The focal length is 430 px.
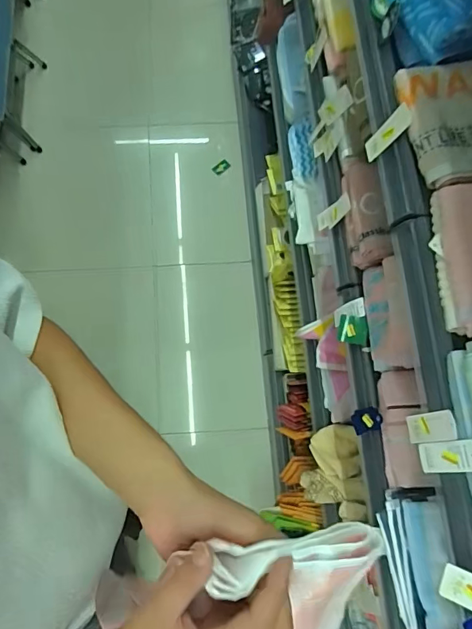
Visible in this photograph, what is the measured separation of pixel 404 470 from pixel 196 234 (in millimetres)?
1751

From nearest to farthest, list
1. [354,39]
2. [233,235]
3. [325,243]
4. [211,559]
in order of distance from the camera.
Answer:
[211,559], [354,39], [325,243], [233,235]

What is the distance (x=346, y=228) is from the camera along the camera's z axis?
87.8cm

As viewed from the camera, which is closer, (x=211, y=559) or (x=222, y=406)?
(x=211, y=559)

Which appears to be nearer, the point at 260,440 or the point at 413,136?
the point at 413,136

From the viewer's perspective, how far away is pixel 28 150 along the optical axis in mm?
1772

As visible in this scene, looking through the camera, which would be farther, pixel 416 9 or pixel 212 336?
pixel 212 336

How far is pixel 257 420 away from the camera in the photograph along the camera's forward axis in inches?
60.65

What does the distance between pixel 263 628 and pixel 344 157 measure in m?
0.815

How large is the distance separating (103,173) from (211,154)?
1.584 feet

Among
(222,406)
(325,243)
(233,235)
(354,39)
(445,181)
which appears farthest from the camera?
(233,235)

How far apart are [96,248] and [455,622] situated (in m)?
1.838

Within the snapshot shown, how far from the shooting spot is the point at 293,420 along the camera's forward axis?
1.208 meters

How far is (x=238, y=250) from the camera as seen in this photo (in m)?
2.193

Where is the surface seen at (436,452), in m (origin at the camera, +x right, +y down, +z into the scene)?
(0.244, 0.173, 0.537)

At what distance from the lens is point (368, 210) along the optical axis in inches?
32.42

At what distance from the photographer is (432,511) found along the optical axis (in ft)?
2.097

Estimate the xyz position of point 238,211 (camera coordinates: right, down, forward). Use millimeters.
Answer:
(0, -476, 2104)

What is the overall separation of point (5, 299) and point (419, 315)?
513 mm

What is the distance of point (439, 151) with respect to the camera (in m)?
0.607

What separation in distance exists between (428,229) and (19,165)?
1.727 m

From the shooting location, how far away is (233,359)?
1673mm

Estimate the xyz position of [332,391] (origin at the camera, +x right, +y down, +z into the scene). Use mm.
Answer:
(233, 197, 1068)
